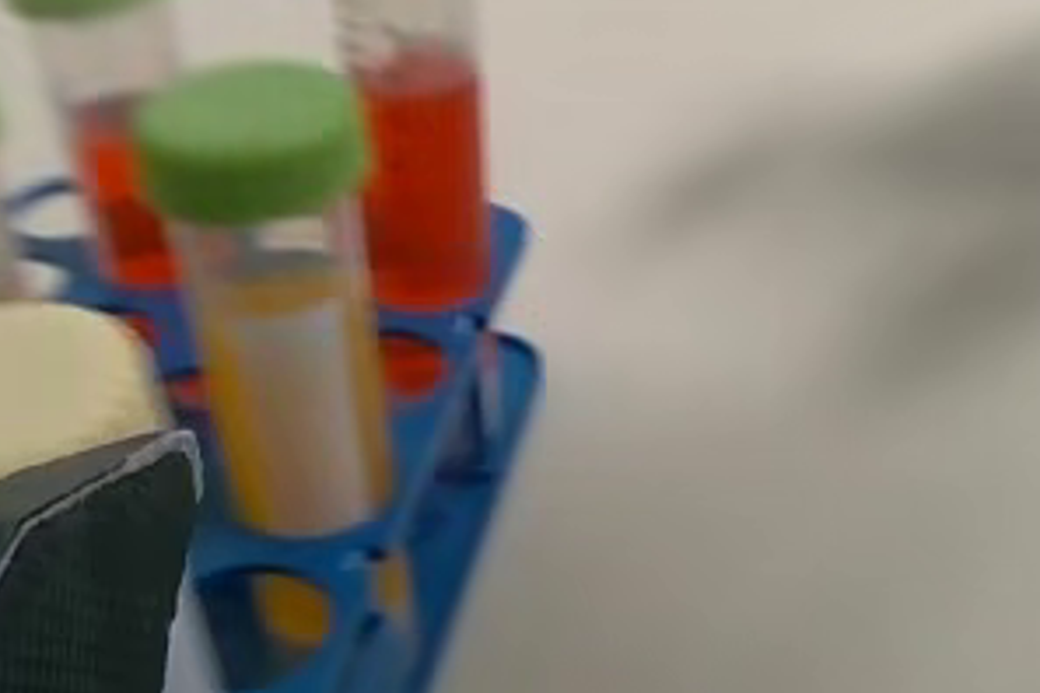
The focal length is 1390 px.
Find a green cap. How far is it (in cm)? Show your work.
Location: (253, 141)
Edges: (142, 160), (360, 122)
Apparent size = √((360 - 142)² + (160 - 122)²) = 221 px
Real size ≈ 3.0 cm
Distance = focal length × real size / apparent size = 1390 × 3.0 / 221 = 18.9 cm
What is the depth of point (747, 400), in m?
0.33
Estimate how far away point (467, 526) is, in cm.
29.5
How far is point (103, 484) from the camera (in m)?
0.09
